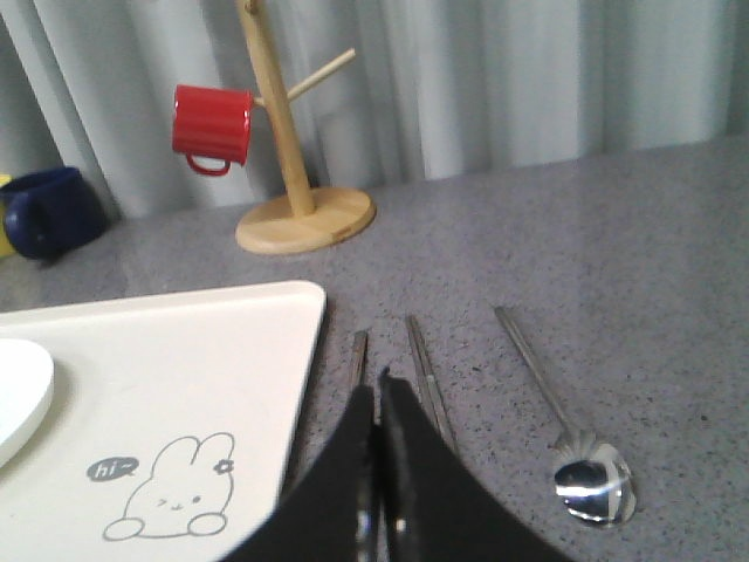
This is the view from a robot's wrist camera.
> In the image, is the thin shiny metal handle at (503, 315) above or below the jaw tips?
The thin shiny metal handle at (503, 315) appears above the jaw tips in the image.
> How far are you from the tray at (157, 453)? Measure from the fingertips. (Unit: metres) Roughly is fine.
Looks like 0.28 metres.
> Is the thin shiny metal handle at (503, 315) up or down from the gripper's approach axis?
In gripper coordinates, pointing straight at the thin shiny metal handle at (503, 315) requires the gripper to move down.
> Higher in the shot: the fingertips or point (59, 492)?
The fingertips are higher in the shot.
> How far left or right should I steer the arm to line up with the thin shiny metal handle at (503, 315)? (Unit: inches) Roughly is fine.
4 inches right, approximately.
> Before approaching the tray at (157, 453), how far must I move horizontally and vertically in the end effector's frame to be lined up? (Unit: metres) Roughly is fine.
The alignment correction needed for the tray at (157, 453) in the gripper's frame is 0.13 metres left and 0.16 metres down.
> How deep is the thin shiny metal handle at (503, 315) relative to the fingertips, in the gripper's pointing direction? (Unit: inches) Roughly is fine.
The thin shiny metal handle at (503, 315) is 11 inches ahead.
